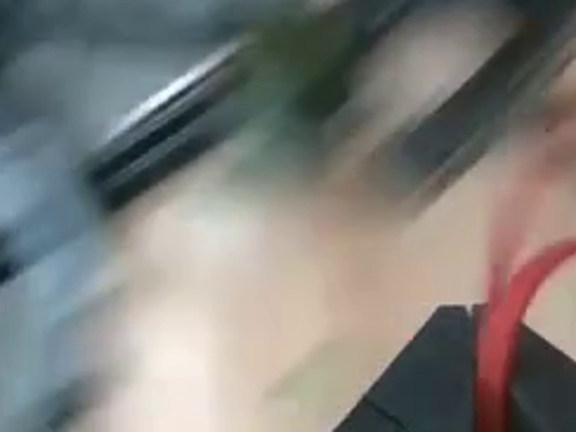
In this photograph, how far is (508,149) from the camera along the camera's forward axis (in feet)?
1.419

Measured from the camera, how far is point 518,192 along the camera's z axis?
40.3cm

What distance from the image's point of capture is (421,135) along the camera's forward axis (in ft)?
0.915

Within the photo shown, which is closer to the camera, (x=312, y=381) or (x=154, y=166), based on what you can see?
(x=312, y=381)

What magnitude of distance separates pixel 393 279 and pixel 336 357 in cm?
5.3

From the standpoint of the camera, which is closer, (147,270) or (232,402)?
(232,402)

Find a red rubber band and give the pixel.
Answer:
(525, 279)

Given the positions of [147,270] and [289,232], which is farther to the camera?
[147,270]

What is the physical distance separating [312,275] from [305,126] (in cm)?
11.4

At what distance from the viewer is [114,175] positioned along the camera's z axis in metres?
0.704

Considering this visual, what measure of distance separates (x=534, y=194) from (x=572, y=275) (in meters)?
0.062

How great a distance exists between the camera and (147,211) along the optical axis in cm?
66.0

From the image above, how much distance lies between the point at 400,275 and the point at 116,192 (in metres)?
0.349

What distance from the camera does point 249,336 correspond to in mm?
465

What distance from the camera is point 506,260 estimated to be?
377 mm

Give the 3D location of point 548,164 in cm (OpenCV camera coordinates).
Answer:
(14.3, -2.8, 40.5)

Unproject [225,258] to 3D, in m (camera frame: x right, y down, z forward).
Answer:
(-0.040, 0.029, 0.536)

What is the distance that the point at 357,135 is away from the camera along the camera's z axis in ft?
1.763
